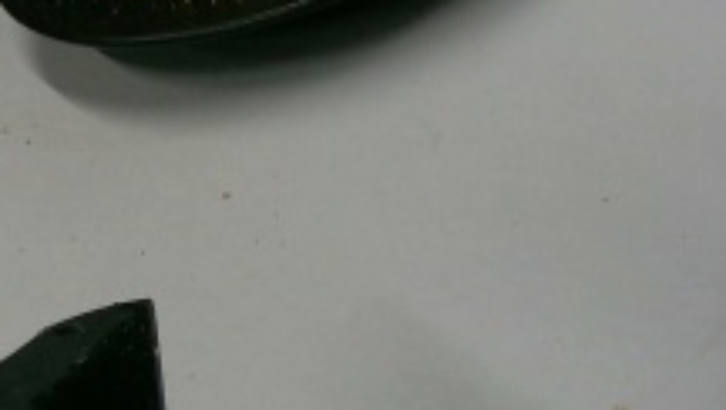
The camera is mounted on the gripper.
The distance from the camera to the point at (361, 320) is 146 mm.
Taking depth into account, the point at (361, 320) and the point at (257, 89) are 87 mm apart.
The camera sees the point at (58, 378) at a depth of 72 mm.
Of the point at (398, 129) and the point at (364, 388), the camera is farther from the point at (398, 129).
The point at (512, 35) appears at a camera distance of 189 mm.
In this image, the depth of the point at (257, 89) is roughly 207 mm.
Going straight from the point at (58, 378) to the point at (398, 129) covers 119 mm.
